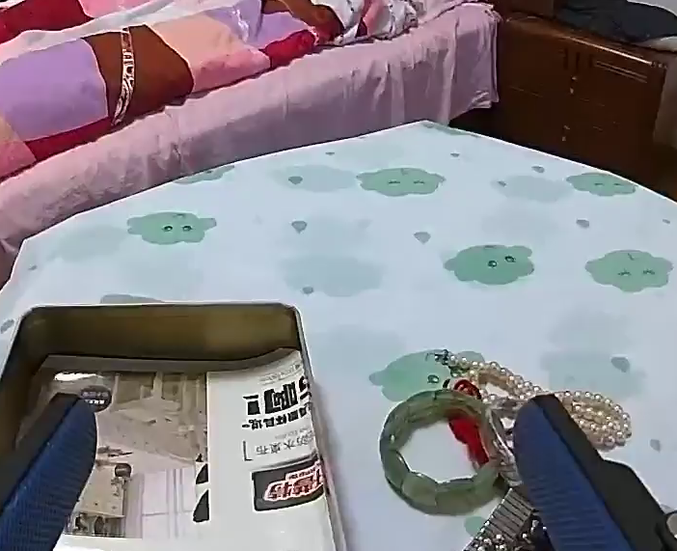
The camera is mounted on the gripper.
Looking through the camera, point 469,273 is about 40.0 centimetres away.
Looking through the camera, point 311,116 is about 116.8 centimetres away.
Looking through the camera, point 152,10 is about 115.1 centimetres away.
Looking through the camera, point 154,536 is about 23.5 centimetres away.
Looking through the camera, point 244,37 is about 116.6 centimetres away.
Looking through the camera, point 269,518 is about 24.9 centimetres away.
